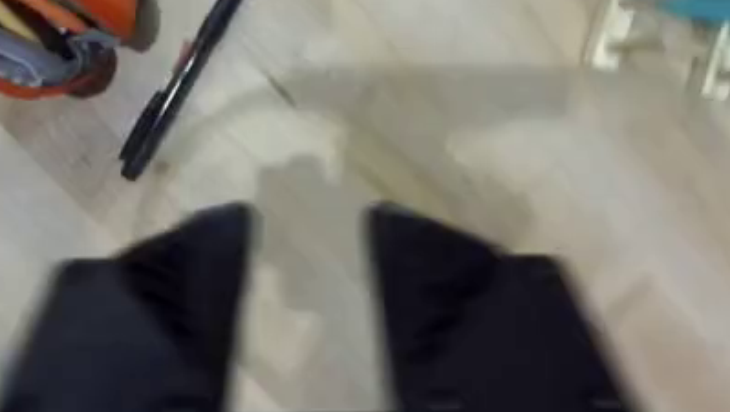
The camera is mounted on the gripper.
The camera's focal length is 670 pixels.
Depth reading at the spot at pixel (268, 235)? Approx. 401 mm.
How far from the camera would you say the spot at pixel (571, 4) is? Approx. 398 mm.
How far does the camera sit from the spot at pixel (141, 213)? Approx. 390 mm.
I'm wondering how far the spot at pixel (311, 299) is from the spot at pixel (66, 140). Approx. 174 mm.
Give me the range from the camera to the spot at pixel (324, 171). Approx. 398 mm.
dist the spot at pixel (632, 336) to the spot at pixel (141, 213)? Approx. 311 mm.
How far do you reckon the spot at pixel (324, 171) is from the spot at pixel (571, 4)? Approx. 174 mm.
